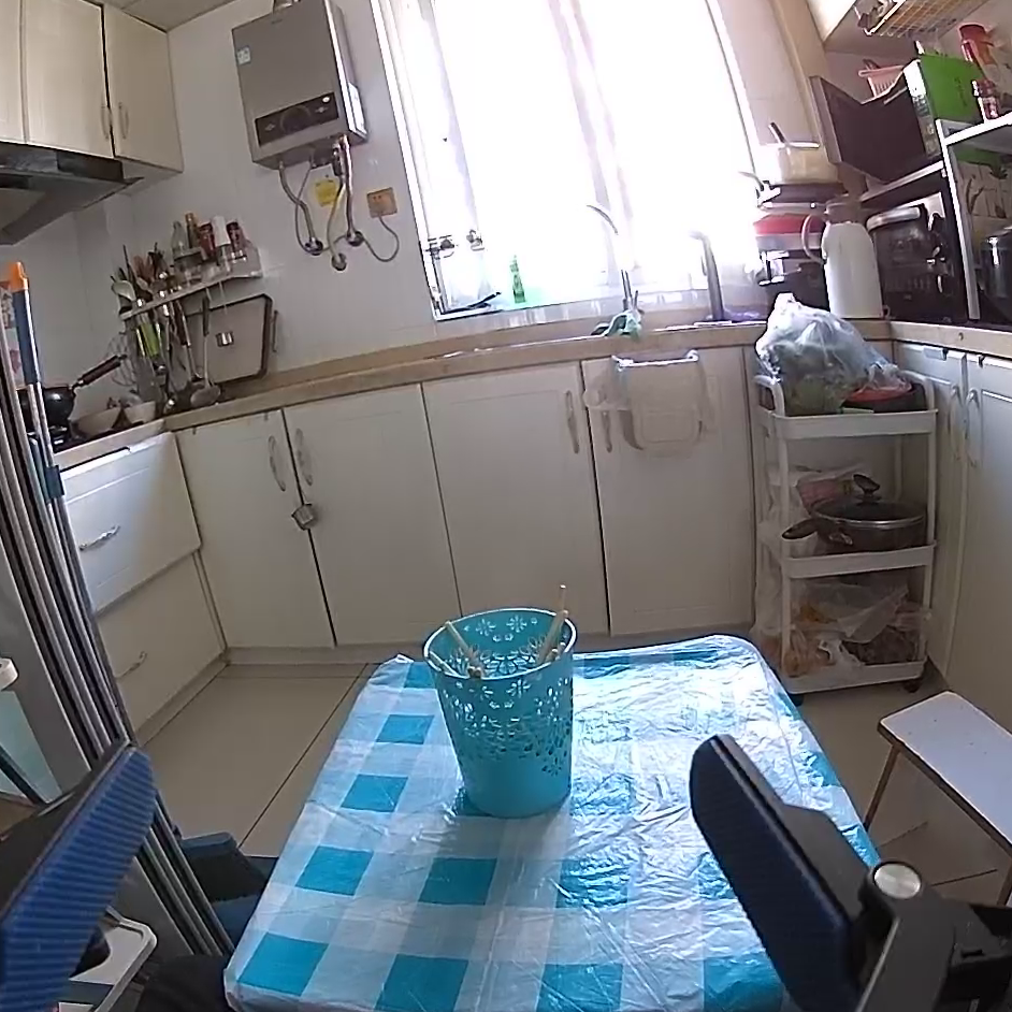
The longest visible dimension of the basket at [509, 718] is 19.7 cm.
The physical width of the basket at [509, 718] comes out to 11.1 cm.
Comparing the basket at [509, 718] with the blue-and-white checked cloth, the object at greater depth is the basket.
